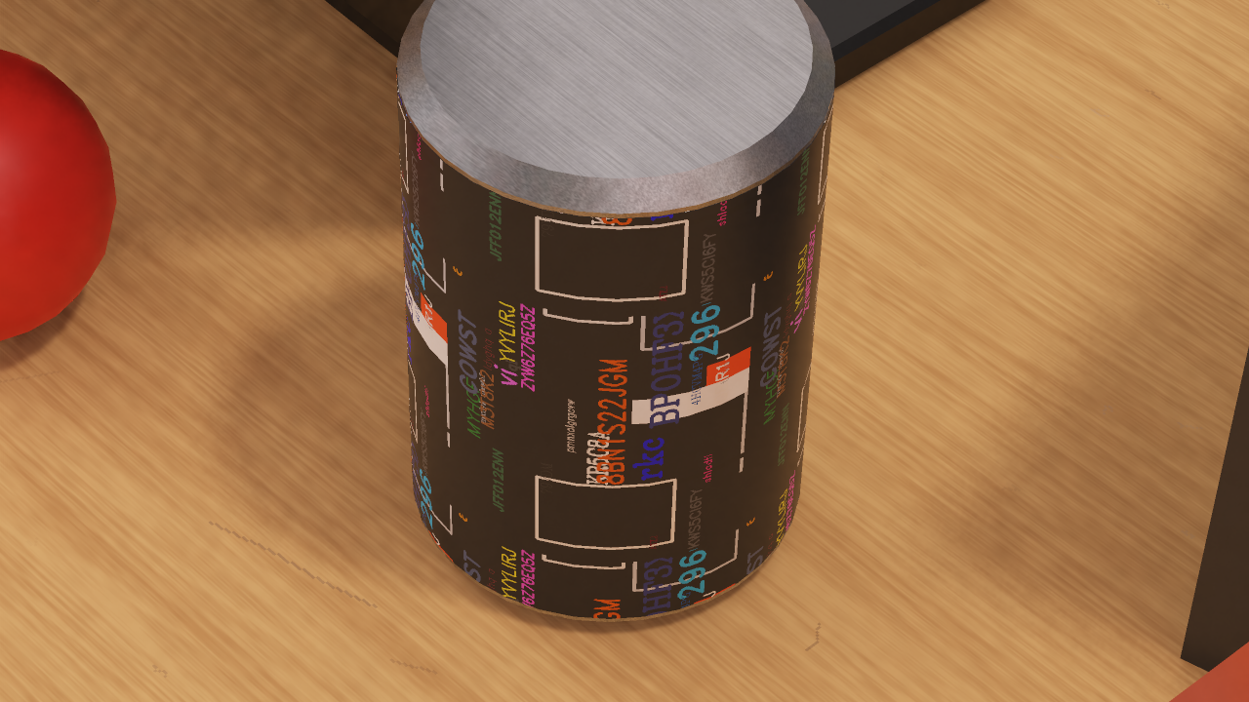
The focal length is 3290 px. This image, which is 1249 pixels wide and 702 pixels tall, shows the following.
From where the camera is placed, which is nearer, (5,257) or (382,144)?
(5,257)

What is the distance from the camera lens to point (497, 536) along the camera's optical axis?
0.594 m

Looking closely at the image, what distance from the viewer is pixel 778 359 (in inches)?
22.57

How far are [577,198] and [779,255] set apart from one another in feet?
0.138

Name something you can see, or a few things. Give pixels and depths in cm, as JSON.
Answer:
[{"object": "can", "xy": [611, 290], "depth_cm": 54.2}]

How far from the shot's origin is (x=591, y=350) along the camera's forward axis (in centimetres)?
55.2

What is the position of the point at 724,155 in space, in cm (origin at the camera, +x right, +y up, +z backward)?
(1.6, 3.2, -53.4)

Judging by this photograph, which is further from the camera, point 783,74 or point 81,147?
point 81,147

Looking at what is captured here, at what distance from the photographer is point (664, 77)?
0.547 m

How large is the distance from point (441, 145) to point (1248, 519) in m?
0.155

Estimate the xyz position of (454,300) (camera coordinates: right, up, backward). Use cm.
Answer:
(-2.9, 0.9, -56.0)

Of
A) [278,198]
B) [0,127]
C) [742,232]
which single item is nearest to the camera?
[742,232]

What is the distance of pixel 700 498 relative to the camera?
0.584m

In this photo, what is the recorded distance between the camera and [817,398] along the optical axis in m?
0.649

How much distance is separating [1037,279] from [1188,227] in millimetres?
37

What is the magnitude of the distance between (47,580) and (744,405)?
138mm

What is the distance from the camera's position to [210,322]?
2.166ft

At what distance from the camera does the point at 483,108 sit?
1.774ft
